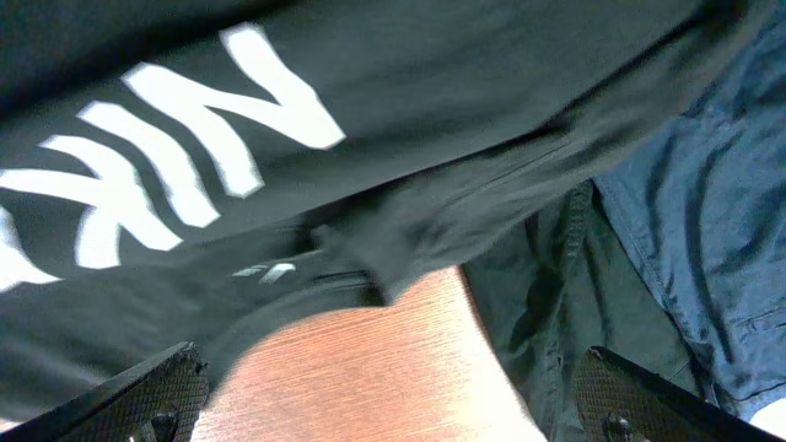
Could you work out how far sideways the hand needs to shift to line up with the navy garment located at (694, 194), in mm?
177 millimeters to the right
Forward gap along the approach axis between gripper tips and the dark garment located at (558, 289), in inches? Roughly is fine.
5 inches
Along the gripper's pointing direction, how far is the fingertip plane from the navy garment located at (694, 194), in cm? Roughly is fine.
15 centimeters
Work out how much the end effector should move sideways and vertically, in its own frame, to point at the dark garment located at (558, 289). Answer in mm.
105 millimeters to the right, 72 millimeters down
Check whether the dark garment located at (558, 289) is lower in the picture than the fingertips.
no
